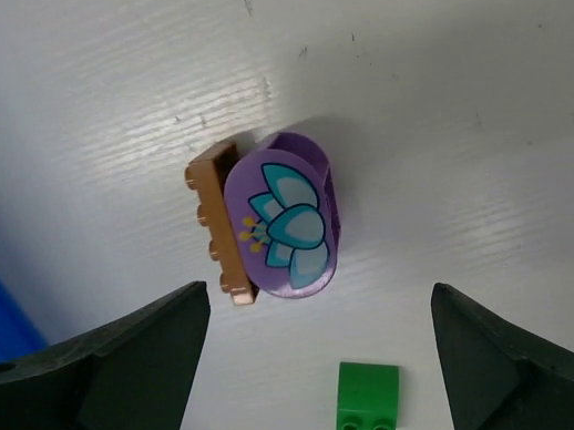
If a cursor that belongs on the green brick at column 369, row 410 sat on the brown brick at column 221, row 224 instead, which way would it be off, left or right?
A) right B) left
Answer: B) left
A robot computes the horizontal offset from the green brick at column 369, row 410 to the brown brick at column 221, row 224 in image pixels, with x increasing rightward. Is that offset negative or positive?
A) positive B) negative
Answer: B) negative
